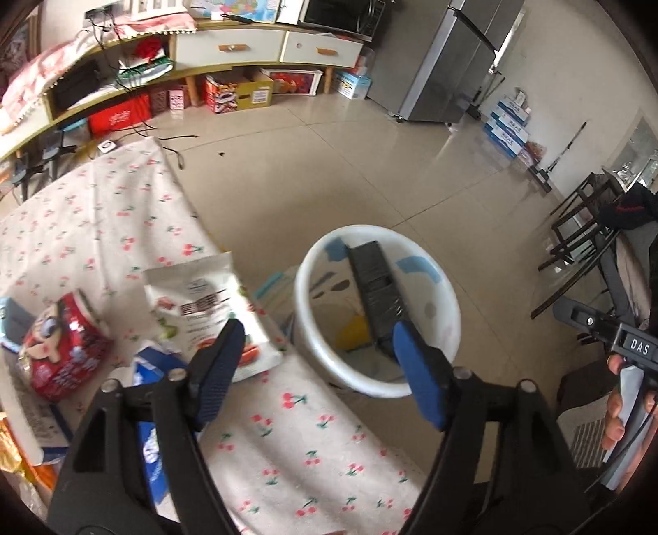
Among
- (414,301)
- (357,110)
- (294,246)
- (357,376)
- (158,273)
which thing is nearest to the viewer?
(158,273)

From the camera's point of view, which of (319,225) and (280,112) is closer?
(319,225)

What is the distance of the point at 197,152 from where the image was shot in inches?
28.85

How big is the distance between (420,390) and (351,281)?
297 mm

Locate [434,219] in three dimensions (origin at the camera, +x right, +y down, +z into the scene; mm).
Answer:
(426, -143, 853)

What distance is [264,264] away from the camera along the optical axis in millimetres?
581

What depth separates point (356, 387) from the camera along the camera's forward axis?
0.606 feet

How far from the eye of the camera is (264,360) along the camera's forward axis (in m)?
0.17

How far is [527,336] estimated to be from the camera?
0.68 m

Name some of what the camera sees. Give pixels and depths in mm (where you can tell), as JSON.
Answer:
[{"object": "white snack pouch", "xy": [206, 313], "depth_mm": 177}, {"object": "red wrapper", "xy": [62, 350]}]

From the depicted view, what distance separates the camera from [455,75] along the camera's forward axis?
1.08m

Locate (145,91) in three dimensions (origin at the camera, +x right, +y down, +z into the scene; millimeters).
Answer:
(-726, -702, 701)

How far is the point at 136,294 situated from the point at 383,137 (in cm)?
122.4

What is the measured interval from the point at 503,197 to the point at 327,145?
3.824 ft

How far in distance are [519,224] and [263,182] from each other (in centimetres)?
137.8

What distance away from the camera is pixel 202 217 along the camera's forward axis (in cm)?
60.4

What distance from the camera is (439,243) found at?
792mm

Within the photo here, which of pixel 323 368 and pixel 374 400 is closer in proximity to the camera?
pixel 323 368
